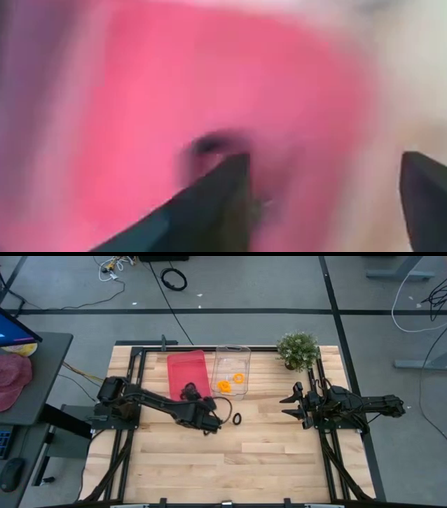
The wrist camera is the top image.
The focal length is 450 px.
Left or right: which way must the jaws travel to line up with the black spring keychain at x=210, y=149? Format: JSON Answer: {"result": "left"}
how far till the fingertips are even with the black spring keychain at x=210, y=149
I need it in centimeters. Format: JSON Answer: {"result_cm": 15.6}
